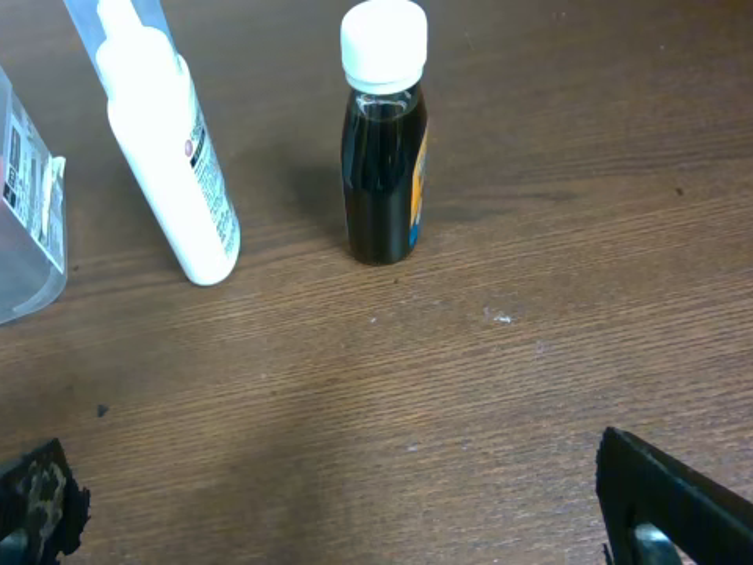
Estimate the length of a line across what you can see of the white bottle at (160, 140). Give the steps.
True size ~ 3.4 cm
Edges: (124, 153), (205, 126)
Apparent size = sqrt((205 - 124)**2 + (153 - 126)**2) = 85 px
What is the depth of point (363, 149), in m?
0.201
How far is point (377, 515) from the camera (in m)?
0.185
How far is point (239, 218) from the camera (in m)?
0.281
